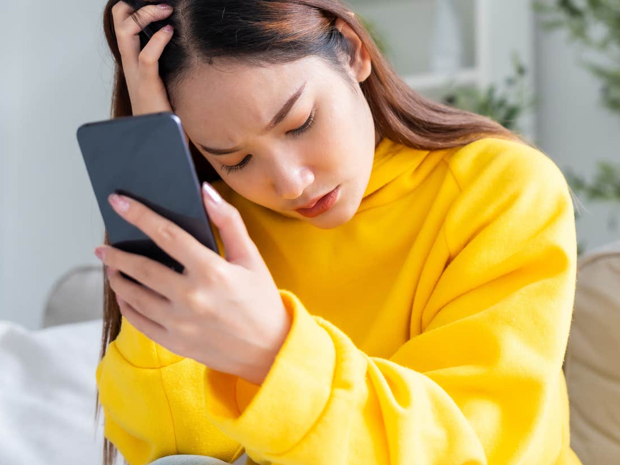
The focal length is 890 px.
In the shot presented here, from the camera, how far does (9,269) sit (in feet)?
9.59

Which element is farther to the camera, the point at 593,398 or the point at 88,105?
the point at 88,105

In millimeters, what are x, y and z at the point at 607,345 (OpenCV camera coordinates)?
(424, 161, 1266)

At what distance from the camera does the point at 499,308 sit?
777mm

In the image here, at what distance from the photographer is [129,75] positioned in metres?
0.91

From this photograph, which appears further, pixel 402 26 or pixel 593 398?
pixel 402 26

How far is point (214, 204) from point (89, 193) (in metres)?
2.36

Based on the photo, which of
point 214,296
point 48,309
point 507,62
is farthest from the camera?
point 507,62

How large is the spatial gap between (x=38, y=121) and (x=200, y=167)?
207cm

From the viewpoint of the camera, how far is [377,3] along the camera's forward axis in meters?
2.58

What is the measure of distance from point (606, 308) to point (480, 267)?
0.52 meters

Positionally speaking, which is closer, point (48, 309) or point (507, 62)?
point (48, 309)

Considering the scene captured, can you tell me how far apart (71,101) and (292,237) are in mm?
2132

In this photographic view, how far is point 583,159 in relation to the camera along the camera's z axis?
90.1 inches

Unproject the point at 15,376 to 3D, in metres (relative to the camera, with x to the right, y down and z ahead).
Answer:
(-0.45, 0.22, 1.37)

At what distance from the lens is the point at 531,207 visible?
868 millimetres

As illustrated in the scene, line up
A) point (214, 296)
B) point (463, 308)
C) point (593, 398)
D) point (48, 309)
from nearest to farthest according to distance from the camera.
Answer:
point (214, 296) → point (463, 308) → point (593, 398) → point (48, 309)

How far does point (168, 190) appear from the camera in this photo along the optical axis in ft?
2.12

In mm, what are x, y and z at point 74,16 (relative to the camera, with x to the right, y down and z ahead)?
(-788, -722, 3012)

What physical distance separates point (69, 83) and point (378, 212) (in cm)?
222

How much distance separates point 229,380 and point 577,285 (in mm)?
780

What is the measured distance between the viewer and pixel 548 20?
231 centimetres

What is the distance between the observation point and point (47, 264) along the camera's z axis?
2.93m
